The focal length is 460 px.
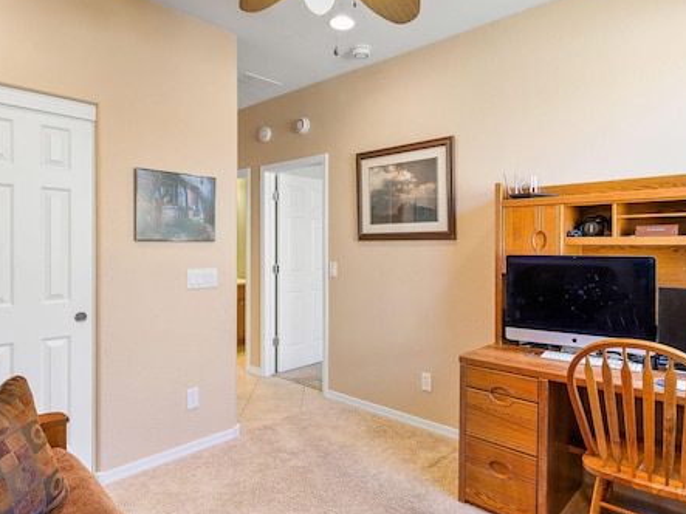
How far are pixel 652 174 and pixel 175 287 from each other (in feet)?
8.48

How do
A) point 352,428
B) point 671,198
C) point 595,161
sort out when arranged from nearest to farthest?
point 671,198
point 595,161
point 352,428

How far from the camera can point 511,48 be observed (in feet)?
9.04

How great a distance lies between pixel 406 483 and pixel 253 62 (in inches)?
117

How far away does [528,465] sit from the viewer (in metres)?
2.02

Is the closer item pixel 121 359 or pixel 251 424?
pixel 121 359

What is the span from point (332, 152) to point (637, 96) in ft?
6.86

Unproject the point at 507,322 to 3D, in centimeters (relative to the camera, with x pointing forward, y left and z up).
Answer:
(241, -85, -34)

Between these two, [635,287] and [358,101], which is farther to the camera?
[358,101]

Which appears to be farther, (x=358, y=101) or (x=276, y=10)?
(x=358, y=101)

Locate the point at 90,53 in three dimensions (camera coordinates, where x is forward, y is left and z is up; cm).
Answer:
(237, 129, 104)

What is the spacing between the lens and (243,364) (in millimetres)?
4819

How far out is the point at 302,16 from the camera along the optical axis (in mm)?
2747

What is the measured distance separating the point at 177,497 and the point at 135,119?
6.53ft

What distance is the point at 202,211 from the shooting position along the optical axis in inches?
111

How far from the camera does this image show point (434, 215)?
3.12 m

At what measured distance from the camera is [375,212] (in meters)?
3.47

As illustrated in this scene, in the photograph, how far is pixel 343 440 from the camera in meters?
2.99

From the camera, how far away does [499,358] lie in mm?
2192

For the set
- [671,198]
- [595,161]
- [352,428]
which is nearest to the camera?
[671,198]

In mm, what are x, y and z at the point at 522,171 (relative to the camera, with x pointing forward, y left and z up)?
(2724, -1043, 499)

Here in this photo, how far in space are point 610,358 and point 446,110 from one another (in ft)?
5.83

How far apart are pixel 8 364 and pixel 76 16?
173 cm
